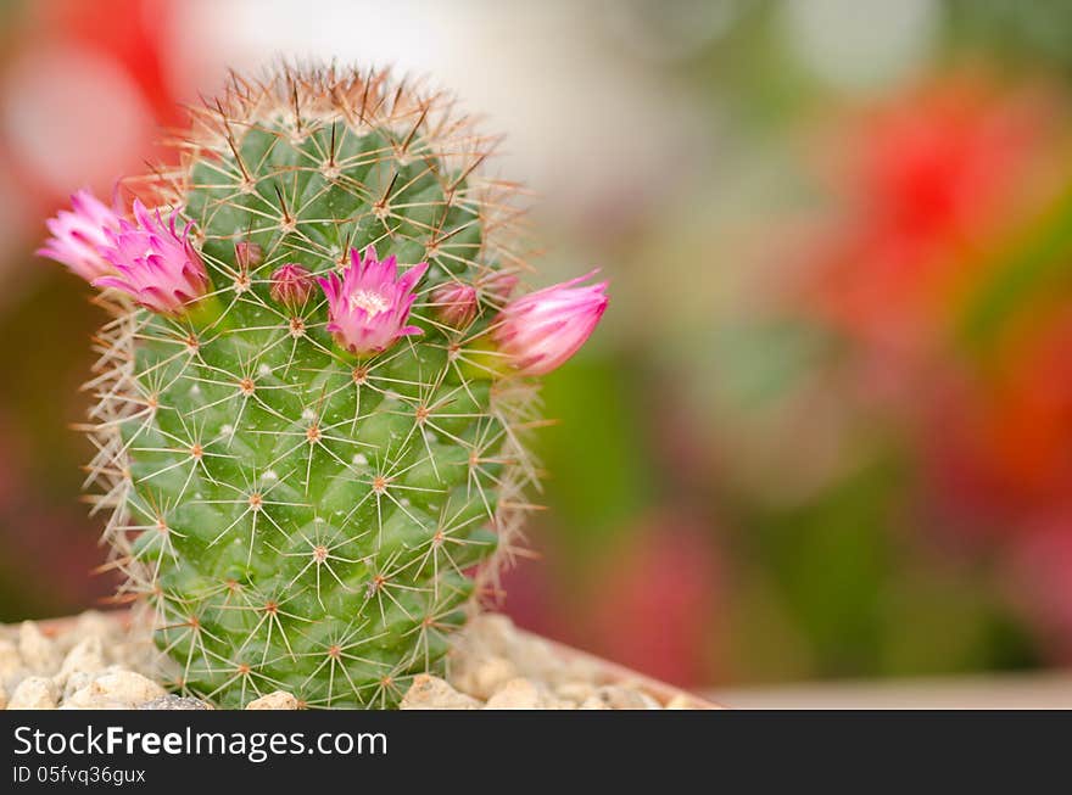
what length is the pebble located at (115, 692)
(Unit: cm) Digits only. 1.1
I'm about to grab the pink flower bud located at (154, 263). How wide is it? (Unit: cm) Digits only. 1.1
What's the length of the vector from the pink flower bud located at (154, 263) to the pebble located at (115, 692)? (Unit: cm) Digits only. 5.1
